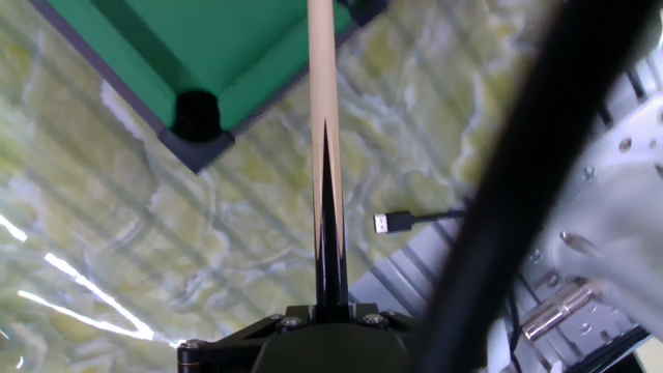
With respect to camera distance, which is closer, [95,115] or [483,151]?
[95,115]

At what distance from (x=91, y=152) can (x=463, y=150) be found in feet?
1.11

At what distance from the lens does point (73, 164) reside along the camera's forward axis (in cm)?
40.3

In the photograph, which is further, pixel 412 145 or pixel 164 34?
pixel 412 145

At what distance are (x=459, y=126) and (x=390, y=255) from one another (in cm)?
15.0

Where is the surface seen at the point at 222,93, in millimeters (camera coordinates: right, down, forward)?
(-83, -73, 344)

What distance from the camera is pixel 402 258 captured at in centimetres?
49.8

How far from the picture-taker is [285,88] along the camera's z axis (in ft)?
1.10

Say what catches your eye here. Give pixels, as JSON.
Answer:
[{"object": "cue", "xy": [322, 124]}]

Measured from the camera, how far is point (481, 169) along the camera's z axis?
18.56 inches

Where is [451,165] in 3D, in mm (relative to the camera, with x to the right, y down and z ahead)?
(114, -27, 464)

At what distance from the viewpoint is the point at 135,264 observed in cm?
44.9

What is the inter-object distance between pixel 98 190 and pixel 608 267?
478mm

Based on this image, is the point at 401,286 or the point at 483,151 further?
the point at 401,286

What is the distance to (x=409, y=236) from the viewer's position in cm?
48.9

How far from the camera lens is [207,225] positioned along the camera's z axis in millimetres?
446

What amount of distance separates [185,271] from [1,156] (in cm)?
18.4

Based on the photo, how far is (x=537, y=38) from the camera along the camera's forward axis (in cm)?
42.8
